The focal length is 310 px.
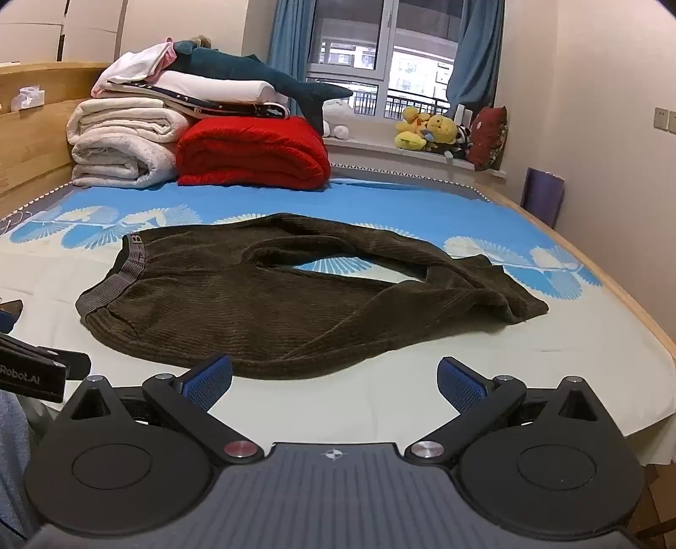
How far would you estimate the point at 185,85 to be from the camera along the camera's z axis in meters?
0.967

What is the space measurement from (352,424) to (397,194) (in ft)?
3.490

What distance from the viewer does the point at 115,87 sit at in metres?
0.868

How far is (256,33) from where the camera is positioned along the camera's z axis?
1.359m

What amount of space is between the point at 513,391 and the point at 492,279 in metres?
0.580

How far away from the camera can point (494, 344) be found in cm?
44.8

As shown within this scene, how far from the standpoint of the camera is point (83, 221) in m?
0.713

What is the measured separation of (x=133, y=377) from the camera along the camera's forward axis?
31.8 centimetres

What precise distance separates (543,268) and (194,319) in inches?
33.82

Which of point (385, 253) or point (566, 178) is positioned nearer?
point (385, 253)

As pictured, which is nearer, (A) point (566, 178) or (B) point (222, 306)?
(B) point (222, 306)

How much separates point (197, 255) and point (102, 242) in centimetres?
31.8

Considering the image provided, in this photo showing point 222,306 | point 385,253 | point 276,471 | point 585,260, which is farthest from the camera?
point 585,260

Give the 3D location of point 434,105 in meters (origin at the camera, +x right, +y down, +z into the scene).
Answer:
(0.751, -1.388, 2.075)

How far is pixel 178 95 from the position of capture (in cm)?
95.9

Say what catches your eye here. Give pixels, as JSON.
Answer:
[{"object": "cuffs", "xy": [507, 296]}]

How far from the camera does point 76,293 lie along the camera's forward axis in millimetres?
434

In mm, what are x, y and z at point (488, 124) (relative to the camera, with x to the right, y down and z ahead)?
(814, -861, 1397)
